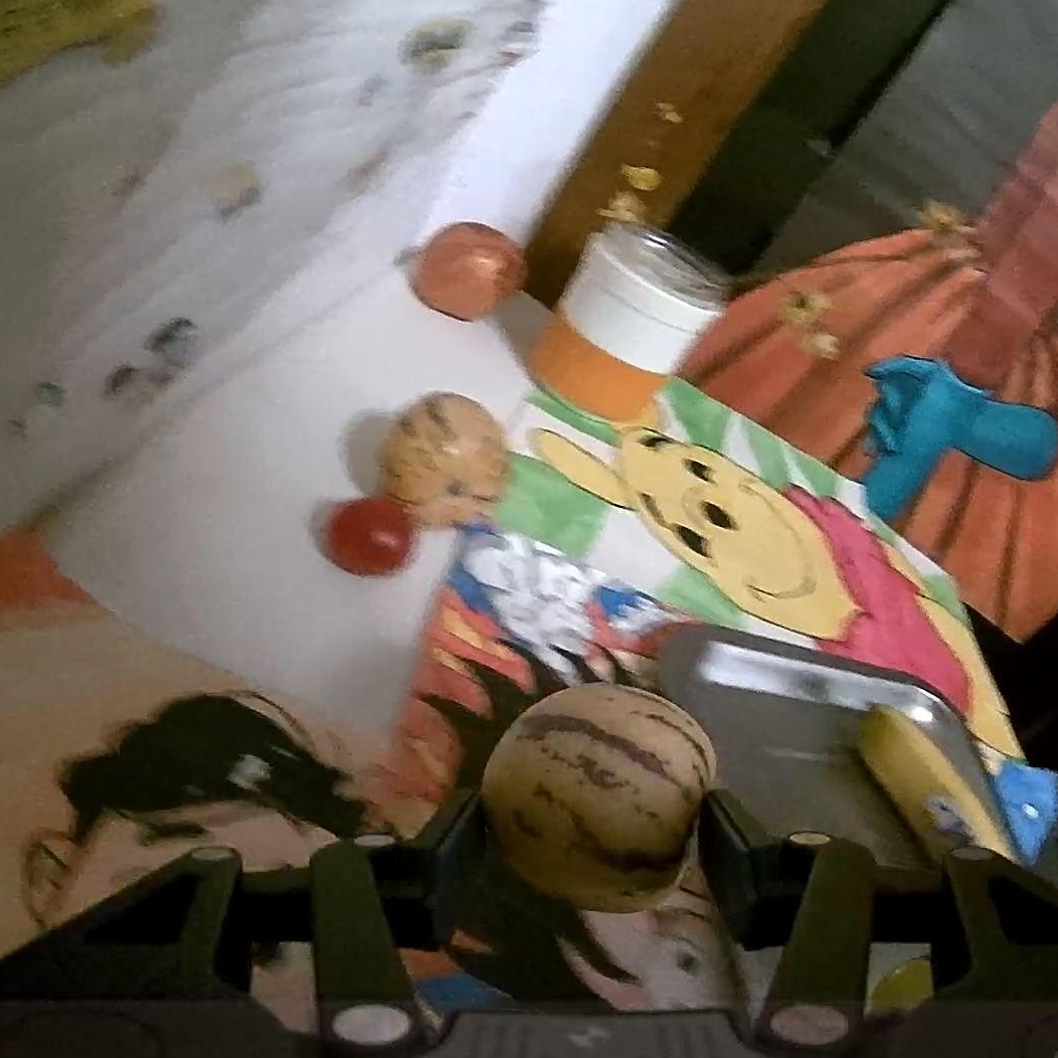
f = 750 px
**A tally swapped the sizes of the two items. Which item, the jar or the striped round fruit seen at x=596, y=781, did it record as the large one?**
the striped round fruit

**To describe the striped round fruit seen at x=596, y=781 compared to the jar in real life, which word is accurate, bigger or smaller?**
smaller

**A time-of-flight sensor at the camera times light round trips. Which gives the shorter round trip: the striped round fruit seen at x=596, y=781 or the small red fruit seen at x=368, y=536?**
the striped round fruit

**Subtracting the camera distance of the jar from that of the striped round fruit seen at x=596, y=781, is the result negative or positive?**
negative

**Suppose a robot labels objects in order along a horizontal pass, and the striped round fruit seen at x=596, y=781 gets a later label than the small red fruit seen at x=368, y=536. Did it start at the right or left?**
left

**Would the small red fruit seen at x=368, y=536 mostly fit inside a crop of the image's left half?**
yes

